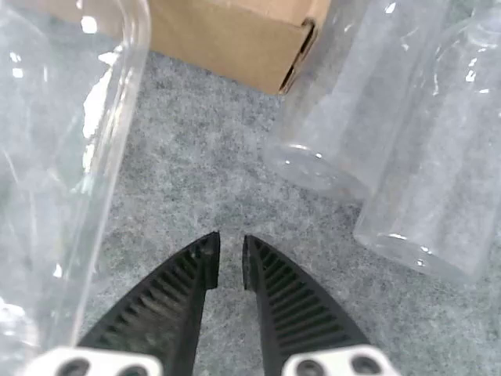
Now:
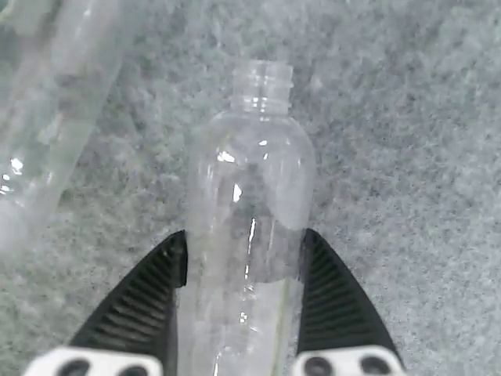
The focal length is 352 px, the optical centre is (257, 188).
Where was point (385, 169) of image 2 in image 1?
out of view
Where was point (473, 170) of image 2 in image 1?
out of view
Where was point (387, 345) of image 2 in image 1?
on the gripper
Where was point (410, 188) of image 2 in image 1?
out of view
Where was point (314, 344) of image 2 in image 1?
on the gripper
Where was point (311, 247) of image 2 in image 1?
on the gripper
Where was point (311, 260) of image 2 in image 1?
on the gripper
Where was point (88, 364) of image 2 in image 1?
on the gripper
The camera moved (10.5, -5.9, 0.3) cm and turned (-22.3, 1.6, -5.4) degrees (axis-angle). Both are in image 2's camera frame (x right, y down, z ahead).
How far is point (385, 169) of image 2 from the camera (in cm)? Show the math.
Same point in image 1: out of view, so can't triangulate
Depth by eye ≈ 14.5 cm
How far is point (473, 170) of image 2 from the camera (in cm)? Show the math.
Same point in image 1: out of view, so can't triangulate
Depth by eye ≈ 15.0 cm
